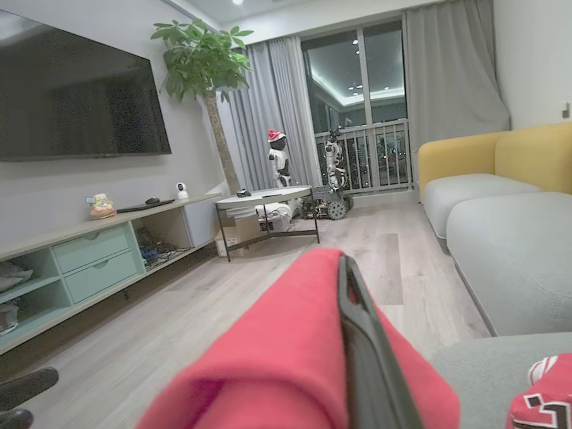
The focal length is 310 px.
Input: Is it the spot at (290, 113) or the spot at (130, 191) that's closer to the camera? Reply in plain English.
Output: The spot at (130, 191), by the look of it.
Input: Is it the spot at (291, 158) or the spot at (180, 338) that's closer to the camera? Reply in plain English.
Output: The spot at (180, 338), by the look of it.
Input: Is it the spot at (480, 233) or the spot at (234, 103) that's closer to the camera? Reply in plain English.
Output: The spot at (480, 233), by the look of it.
Input: What distance is the spot at (254, 81) from the camera at? (in metres) Reply in plain English.
Output: The spot at (254, 81) sits about 3.87 m away.
